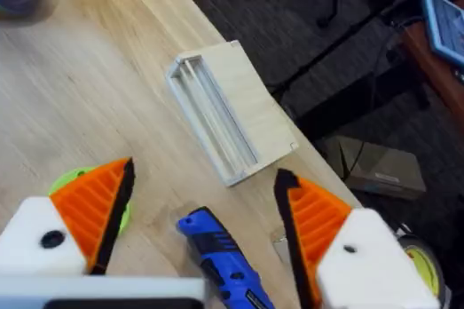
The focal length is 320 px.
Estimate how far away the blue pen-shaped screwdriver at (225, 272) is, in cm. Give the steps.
Real span ≈ 4.7 cm
Endpoints: (213, 281), (246, 259)
Span in the image = √((246 - 213)² + (281 - 259)²) = 40 px
Distance from the camera = focal length · real span / span in the image = 320 · 4.7 / 40 = 37.6 cm
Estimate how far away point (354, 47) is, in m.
2.365
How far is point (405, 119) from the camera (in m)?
2.307
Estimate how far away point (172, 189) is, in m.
0.416
